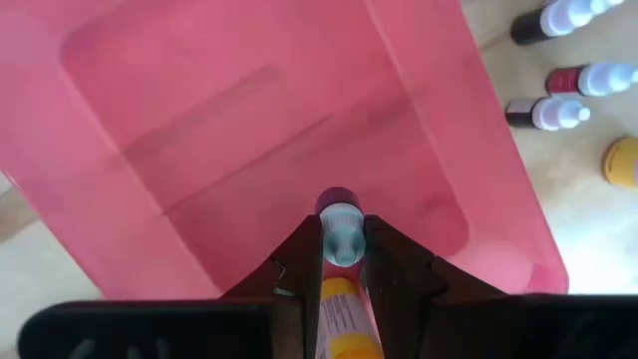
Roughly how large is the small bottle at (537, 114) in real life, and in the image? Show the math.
Actual span ≈ 4.5 cm
Edges: (505, 114), (590, 114)
Apparent span = 590 − 505 = 85 px
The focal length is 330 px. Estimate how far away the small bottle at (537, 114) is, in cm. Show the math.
Distance from the camera = focal length × actual span ÷ apparent span = 330 × 4.5 ÷ 85 = 17.5 cm
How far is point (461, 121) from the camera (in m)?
0.206
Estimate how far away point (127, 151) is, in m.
0.187
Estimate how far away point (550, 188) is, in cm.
22.2
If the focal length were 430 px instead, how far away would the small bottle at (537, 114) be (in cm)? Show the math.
Distance from the camera = focal length × actual span ÷ apparent span = 430 × 4.5 ÷ 85 = 22.8 cm
